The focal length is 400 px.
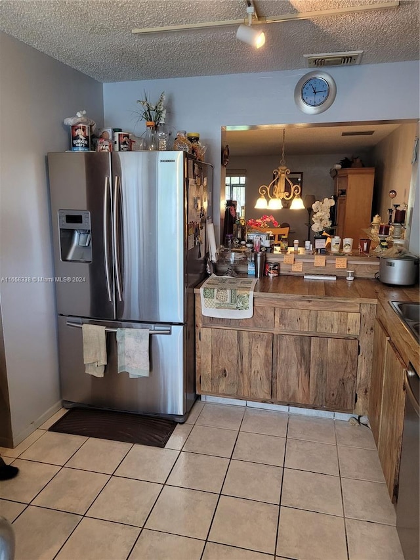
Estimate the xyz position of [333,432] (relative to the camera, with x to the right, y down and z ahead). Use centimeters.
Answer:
(80, 98, 257)

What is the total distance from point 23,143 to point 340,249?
95.2 inches

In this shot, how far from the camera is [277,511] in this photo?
1.92 meters

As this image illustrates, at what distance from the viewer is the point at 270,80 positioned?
293 cm

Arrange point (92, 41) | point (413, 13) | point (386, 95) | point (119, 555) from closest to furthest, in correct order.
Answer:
point (119, 555) → point (413, 13) → point (92, 41) → point (386, 95)

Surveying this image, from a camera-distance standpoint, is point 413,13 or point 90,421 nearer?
point 413,13

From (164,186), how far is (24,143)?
87cm

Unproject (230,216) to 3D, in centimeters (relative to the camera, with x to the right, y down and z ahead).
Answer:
(18, -55, 347)

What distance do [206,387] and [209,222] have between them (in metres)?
1.25

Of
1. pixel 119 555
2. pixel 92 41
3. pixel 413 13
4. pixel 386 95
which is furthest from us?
pixel 386 95

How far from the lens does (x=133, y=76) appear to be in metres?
3.02

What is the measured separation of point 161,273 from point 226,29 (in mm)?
1420

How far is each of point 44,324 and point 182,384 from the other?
3.26 feet

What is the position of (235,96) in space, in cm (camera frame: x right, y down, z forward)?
(19, -139, 301)

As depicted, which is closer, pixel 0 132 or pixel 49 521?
pixel 49 521

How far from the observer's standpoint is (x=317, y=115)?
2918 millimetres

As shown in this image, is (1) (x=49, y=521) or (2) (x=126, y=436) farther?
(2) (x=126, y=436)

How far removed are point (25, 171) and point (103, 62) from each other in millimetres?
946

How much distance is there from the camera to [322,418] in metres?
2.73

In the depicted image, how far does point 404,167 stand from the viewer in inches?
174

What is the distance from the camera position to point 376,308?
7.99 ft

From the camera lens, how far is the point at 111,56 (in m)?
2.60

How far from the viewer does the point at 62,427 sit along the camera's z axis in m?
2.62
